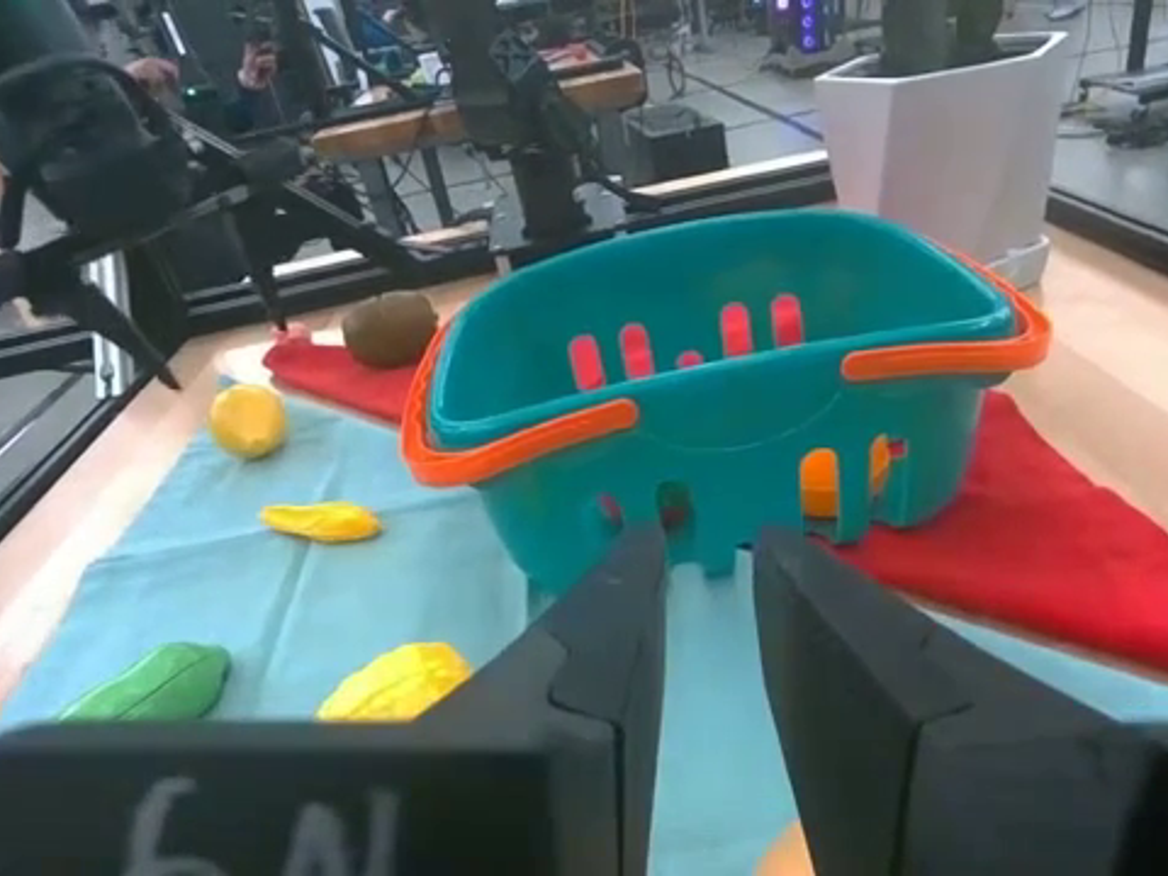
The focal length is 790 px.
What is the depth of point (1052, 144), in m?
0.463
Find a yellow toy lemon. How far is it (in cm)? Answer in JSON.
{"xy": [246, 422], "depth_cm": 46.7}
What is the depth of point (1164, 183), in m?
2.725
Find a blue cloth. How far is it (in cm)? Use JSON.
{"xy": [203, 580], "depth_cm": 37.9}
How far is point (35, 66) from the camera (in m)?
0.365
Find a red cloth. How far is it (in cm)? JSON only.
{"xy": [1042, 556], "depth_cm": 29.5}
